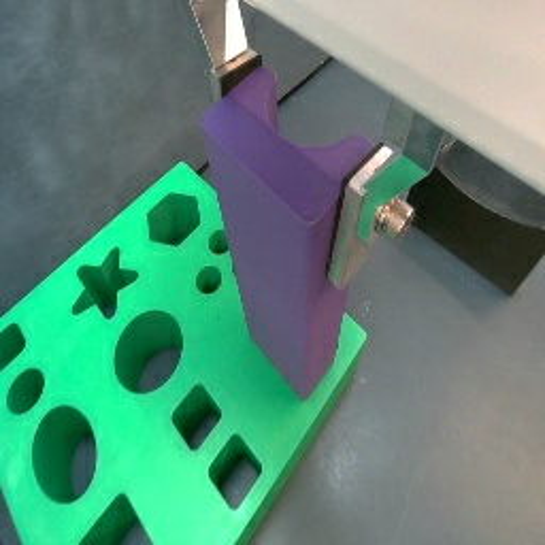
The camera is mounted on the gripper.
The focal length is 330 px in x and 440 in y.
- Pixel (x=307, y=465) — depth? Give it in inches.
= 10.2
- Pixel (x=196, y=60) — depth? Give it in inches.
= 15.7
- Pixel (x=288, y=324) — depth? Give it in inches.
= 6.8
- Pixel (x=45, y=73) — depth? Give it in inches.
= 12.7
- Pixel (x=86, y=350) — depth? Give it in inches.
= 10.1
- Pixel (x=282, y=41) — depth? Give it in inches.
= 18.0
